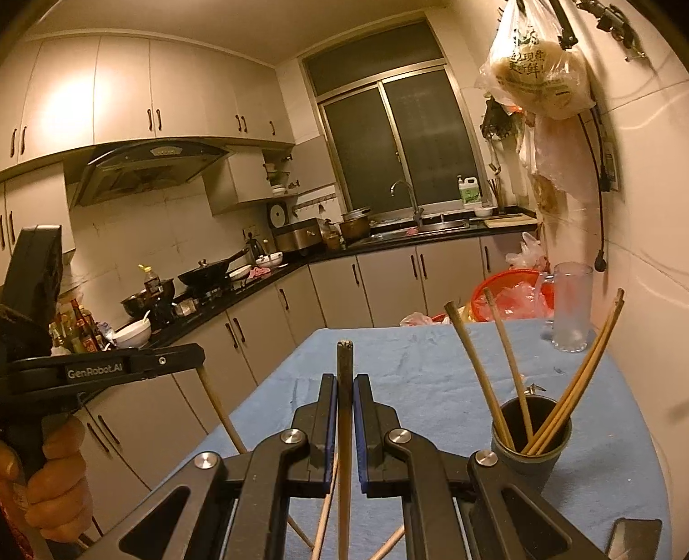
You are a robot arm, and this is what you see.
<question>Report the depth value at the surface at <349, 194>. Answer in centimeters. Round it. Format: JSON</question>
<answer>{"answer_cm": 226}</answer>
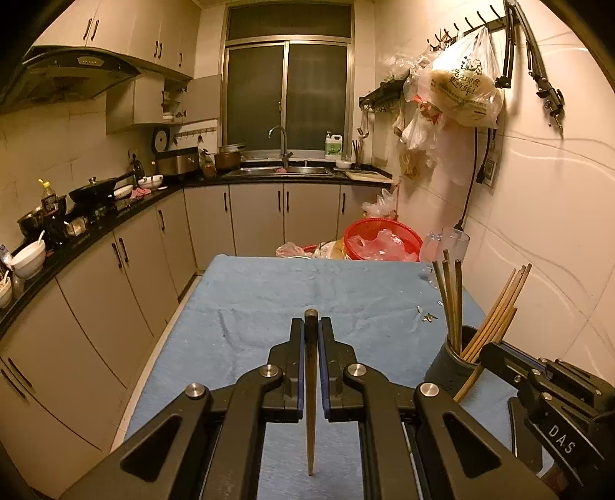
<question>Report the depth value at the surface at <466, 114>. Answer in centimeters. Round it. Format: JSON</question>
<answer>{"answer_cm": 45}</answer>
